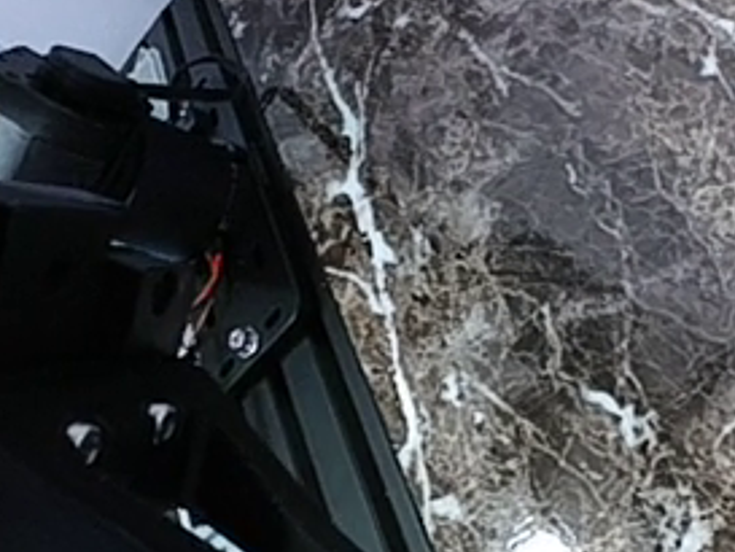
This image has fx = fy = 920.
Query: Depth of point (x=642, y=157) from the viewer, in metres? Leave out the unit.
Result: 0.292
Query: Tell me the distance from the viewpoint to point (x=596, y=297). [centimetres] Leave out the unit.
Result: 29.0
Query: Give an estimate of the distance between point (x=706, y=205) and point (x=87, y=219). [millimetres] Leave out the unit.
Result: 197
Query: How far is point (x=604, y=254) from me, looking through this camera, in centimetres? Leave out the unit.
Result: 29.3
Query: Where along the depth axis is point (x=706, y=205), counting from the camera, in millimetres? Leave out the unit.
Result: 270
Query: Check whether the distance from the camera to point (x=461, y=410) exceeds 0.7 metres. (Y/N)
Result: N
